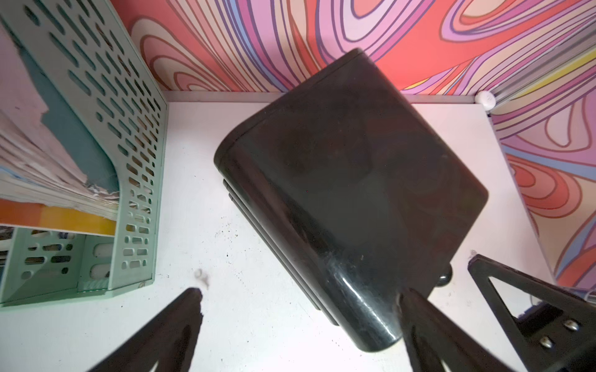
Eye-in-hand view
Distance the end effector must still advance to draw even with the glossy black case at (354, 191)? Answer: 8.6 centimeters or so.
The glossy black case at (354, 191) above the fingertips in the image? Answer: Yes.
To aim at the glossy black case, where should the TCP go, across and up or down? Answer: Move the gripper 4.6 centimeters to the right and 0.5 centimeters up.
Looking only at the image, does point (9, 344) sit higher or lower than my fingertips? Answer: Point (9, 344) is lower in the image.
